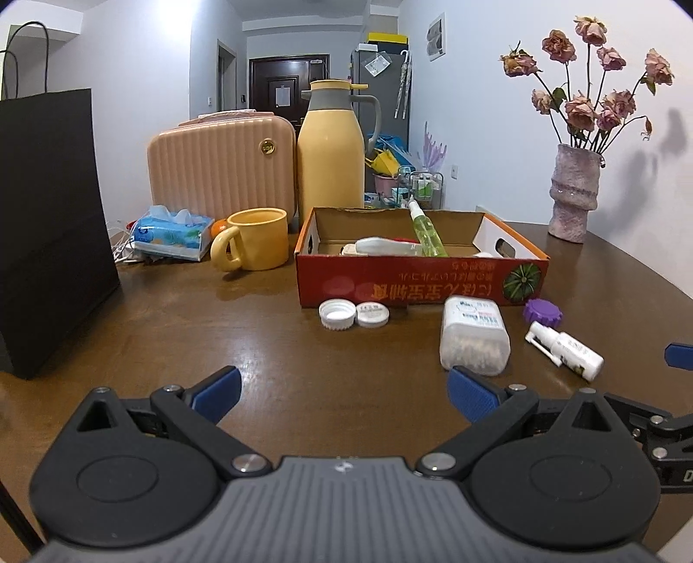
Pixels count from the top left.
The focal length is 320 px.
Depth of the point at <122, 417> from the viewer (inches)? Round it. 3
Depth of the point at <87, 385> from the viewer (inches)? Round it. 10
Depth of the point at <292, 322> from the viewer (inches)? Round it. 14
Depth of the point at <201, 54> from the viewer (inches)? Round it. 87
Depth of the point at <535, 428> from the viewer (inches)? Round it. 3
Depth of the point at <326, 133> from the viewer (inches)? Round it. 22
